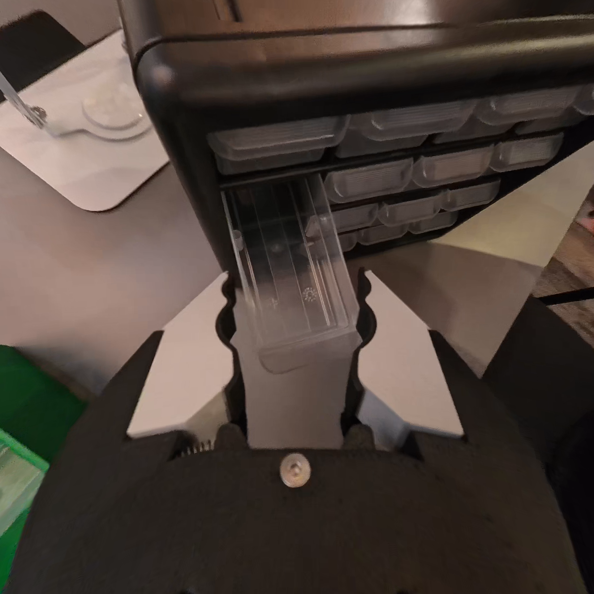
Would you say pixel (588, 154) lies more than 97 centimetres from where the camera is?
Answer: no
